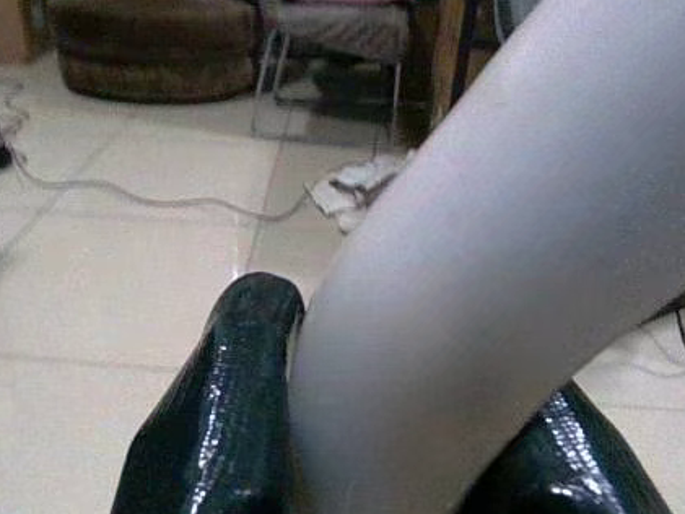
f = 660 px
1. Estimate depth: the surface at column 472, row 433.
approx. 2.4 inches
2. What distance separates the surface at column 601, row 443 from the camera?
approx. 2.5 inches
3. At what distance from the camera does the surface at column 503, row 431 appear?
approx. 2.5 inches
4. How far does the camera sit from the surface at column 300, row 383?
approx. 2.7 inches
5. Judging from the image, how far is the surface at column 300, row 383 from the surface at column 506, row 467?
approx. 0.8 inches
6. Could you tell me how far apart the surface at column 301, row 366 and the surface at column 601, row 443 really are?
approx. 1.1 inches
